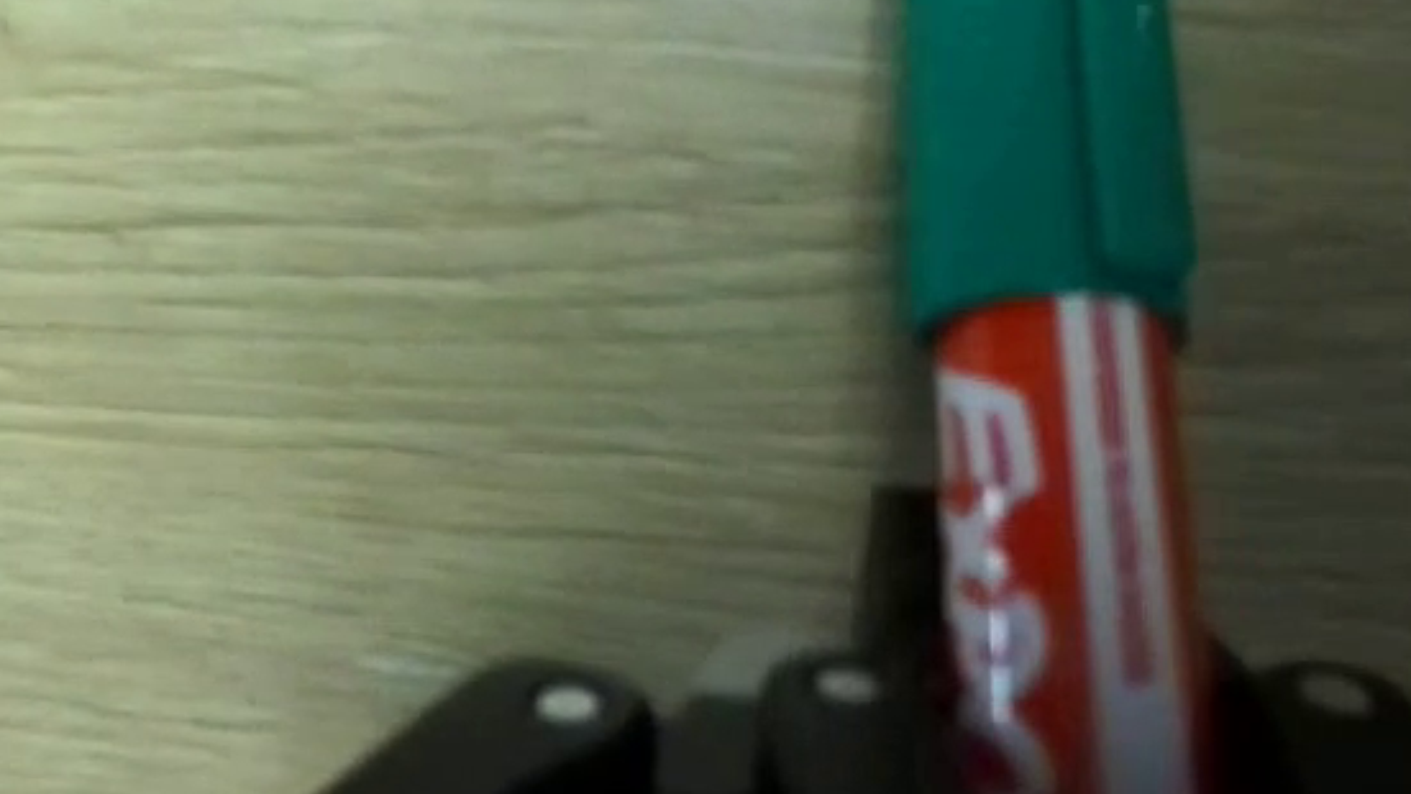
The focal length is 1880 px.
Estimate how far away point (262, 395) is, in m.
0.217
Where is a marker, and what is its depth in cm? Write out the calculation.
Pixel: (1046, 144)
Edges: (938, 389), (1173, 379)
Span in pixels = √((1173 - 938)² + (389 - 379)²) = 235 px
True span ≈ 1.8 cm
Depth = focal length · true span / span in pixels = 1880 · 1.8 / 235 = 14.4 cm
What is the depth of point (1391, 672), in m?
0.207
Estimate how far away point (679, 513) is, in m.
0.214
